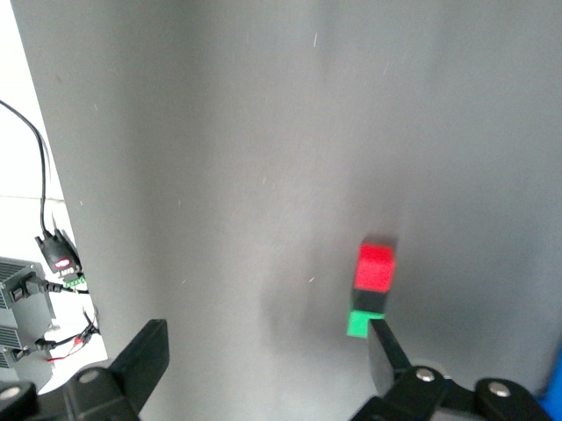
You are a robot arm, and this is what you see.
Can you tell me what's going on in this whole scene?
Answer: The camera looks down at a mostly empty grey surface with a small row of red, black and green blocks right of centre. Dark gripper parts reach in from the bottom edge, and some wired electronics sit on a white area at the left. A bit of something blue shows at the lower right.
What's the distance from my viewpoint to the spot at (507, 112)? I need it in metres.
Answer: 0.305 meters
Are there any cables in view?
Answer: Yes, there are black cables along the left side.
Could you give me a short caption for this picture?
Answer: Red, black and green blocks sit together on a grey surface near a robot gripper.
